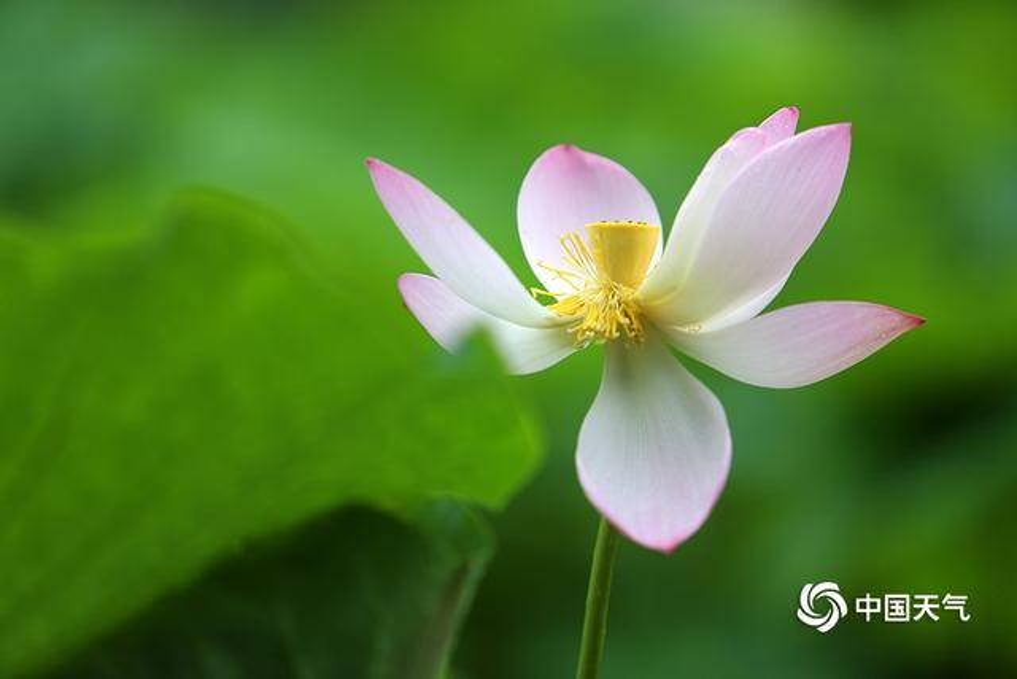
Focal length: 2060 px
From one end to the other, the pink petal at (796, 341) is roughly 8.2 centimetres.
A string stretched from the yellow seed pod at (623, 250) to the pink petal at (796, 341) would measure 9.8 centimetres.
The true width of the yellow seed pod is 2.8 centimetres.
